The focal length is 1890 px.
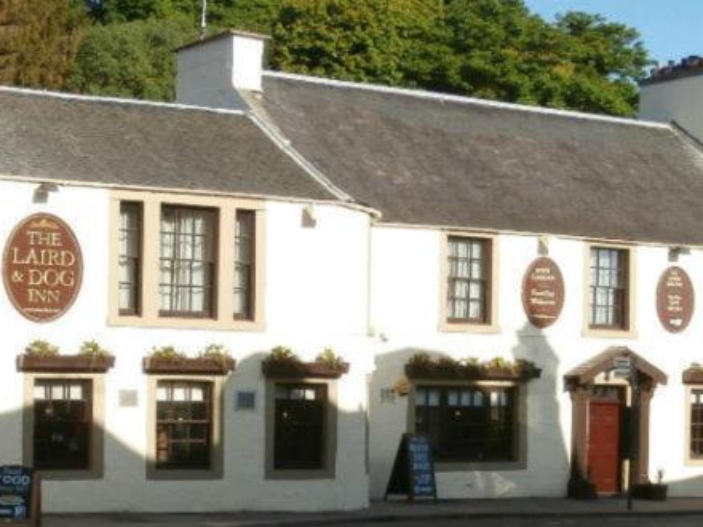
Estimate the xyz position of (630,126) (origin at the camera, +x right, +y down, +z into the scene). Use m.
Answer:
(6.27, -3.07, 42.47)

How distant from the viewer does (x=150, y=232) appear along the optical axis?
30.2 meters

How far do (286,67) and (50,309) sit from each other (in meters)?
35.5

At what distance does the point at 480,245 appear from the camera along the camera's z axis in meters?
35.4

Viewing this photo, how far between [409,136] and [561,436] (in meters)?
6.72

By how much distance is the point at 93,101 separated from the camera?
3308cm

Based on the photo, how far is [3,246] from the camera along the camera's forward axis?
28.9 metres

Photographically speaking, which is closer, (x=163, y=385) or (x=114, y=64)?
(x=163, y=385)

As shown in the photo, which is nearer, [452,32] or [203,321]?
[203,321]

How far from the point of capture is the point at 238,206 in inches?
1222

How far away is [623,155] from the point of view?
4100 centimetres

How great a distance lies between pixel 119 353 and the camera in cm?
2983

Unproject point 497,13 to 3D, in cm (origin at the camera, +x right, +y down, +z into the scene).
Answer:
(494, -845, 6393)

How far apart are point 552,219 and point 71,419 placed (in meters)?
11.3

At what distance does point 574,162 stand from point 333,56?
82.4 feet

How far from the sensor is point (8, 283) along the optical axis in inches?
1136

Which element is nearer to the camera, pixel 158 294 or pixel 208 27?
pixel 158 294

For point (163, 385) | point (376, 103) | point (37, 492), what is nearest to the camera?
point (37, 492)

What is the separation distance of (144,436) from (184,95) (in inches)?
382

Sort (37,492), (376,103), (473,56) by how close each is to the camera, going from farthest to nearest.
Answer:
1. (473,56)
2. (376,103)
3. (37,492)

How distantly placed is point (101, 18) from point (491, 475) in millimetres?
42188

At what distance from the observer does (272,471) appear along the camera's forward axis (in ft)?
102

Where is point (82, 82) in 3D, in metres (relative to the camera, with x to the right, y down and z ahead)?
(-8.83, -5.95, 62.24)
